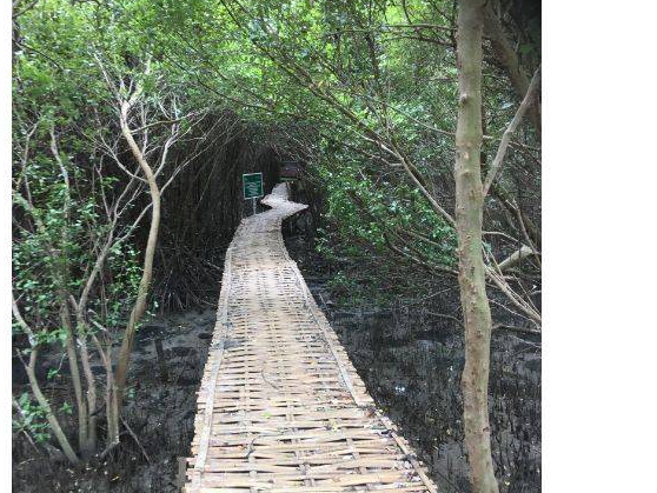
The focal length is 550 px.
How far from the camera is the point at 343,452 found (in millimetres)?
1947

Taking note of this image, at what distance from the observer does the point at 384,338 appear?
568 centimetres

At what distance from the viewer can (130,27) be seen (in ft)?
7.15

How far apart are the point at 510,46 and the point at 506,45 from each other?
2cm

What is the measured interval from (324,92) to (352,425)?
1534 millimetres

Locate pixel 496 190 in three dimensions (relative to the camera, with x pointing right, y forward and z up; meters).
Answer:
(0.69, 2.36, 0.23)

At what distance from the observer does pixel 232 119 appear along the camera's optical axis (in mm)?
6732

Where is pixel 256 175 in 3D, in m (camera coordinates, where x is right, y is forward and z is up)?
(-0.98, 7.39, 0.95)

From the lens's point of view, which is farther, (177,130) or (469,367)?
(177,130)

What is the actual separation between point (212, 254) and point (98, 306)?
12.9 feet

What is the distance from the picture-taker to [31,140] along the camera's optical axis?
2262 millimetres

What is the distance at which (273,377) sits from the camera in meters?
2.63

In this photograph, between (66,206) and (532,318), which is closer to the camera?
(532,318)

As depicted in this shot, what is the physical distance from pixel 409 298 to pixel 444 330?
69 cm

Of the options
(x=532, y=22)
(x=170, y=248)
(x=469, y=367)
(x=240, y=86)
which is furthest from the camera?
(x=170, y=248)

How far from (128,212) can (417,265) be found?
7.87 feet

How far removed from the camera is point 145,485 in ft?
11.3

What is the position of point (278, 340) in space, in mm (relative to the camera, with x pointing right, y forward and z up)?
(-291, 3167, -547)

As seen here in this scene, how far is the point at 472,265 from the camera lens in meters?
2.04

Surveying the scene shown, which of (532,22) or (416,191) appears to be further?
(416,191)

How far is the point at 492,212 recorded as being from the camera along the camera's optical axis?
294 cm

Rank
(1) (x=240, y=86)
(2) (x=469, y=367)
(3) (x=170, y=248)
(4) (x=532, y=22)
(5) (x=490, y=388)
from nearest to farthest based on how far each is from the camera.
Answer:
(4) (x=532, y=22) → (2) (x=469, y=367) → (1) (x=240, y=86) → (5) (x=490, y=388) → (3) (x=170, y=248)

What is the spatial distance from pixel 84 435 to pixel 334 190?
2.55 metres
